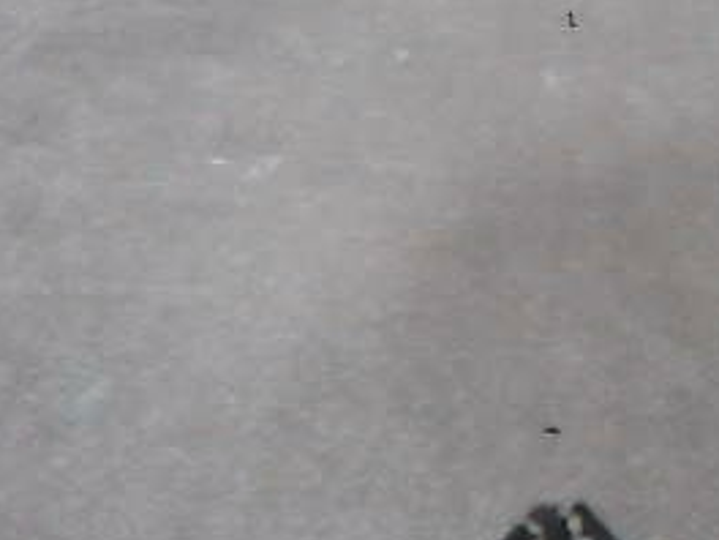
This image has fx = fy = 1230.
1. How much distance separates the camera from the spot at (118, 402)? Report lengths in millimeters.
318
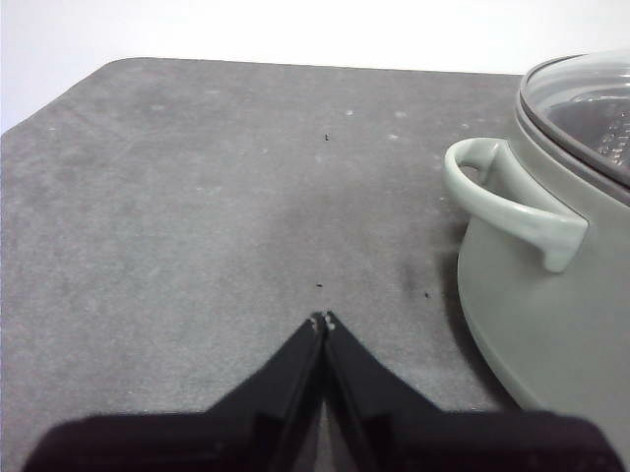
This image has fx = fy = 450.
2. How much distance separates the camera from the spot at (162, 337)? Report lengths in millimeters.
262
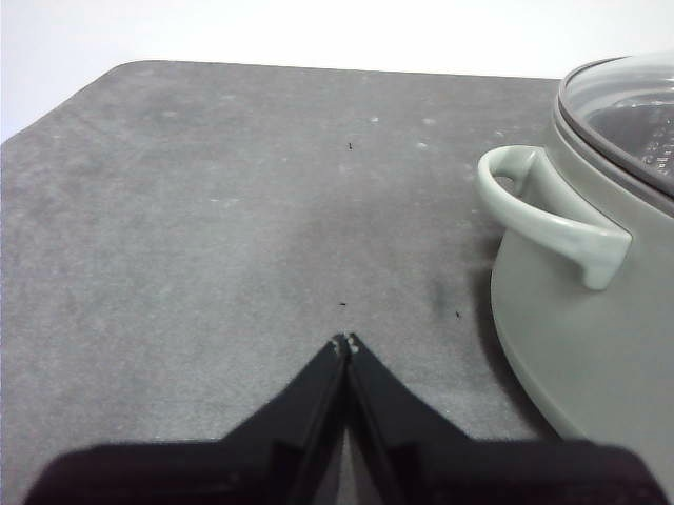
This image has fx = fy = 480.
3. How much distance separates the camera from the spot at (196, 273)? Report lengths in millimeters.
323
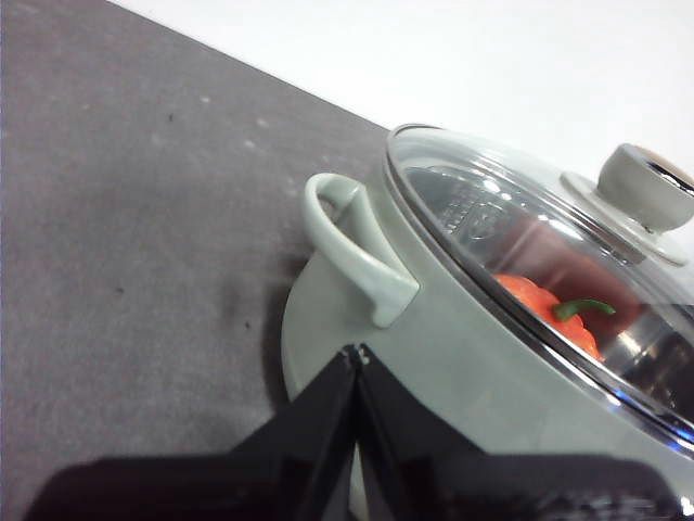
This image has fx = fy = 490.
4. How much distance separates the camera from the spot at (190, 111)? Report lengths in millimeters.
487
